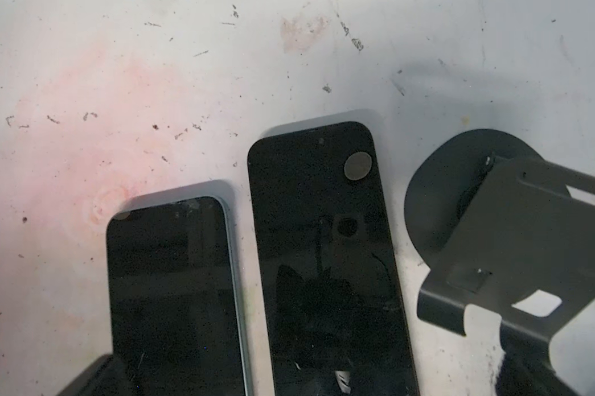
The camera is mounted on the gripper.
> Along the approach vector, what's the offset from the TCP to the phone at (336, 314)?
8.1 centimeters
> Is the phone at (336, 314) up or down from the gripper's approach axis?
down
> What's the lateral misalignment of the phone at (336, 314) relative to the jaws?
right: 1.8 centimeters
